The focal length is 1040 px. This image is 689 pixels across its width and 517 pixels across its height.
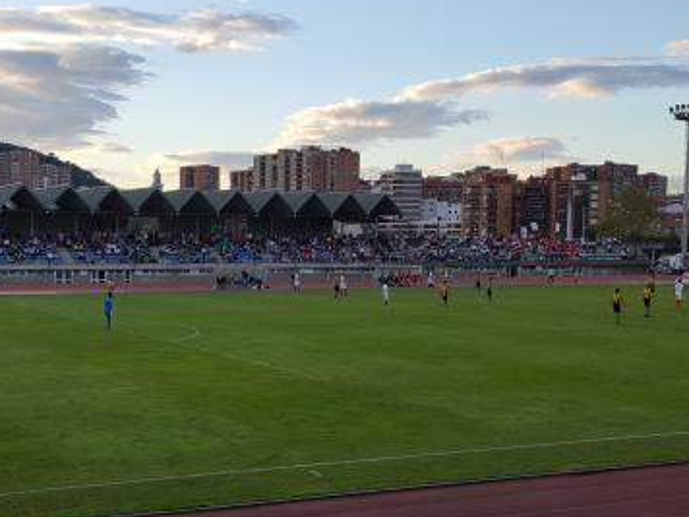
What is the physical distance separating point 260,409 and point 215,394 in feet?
8.17

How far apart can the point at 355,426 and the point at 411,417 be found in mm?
1765

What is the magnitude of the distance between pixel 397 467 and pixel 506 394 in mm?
9015

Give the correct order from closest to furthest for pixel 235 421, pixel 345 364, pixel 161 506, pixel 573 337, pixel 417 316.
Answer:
pixel 161 506, pixel 235 421, pixel 345 364, pixel 573 337, pixel 417 316

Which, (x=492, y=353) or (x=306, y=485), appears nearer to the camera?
(x=306, y=485)

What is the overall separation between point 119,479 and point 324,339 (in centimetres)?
2208

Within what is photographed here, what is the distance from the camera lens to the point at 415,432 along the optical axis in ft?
70.5

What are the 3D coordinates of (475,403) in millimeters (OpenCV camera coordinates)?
(3137, 3507, 25085)

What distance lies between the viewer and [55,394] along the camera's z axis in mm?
25650

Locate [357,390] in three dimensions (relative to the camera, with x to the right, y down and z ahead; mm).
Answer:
(326, 3443, 26992)

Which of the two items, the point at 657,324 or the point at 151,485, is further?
the point at 657,324

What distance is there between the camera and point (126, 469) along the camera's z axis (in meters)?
17.8

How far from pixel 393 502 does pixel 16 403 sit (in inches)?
471

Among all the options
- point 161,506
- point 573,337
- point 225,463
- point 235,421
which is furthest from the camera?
point 573,337

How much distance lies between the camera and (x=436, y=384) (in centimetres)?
2812

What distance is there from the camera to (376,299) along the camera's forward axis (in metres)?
63.1

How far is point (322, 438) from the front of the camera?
20.7m

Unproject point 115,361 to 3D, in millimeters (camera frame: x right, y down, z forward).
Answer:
(-7245, 3237, 32184)

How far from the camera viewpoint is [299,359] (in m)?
33.2

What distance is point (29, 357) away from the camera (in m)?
32.8

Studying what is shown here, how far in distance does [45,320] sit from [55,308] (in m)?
7.03

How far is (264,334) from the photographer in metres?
41.0
